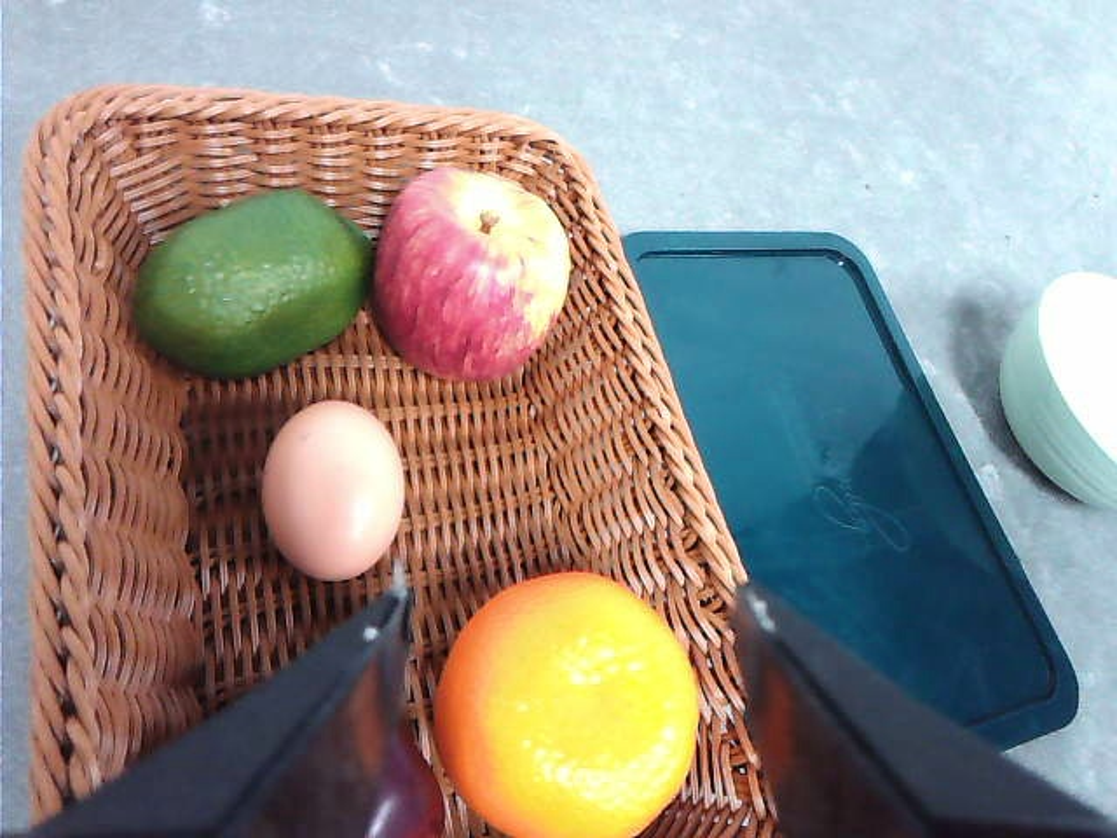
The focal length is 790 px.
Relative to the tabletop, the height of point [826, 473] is 0.00 meters.
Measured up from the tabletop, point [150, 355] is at 0.03 meters.
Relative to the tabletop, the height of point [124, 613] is 0.05 meters.
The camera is 0.28 meters above the tabletop.
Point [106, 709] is 0.06 meters above the tabletop.
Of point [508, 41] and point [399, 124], point [399, 124] is higher.
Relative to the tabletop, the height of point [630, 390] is 0.05 meters.
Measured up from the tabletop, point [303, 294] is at 0.06 meters.
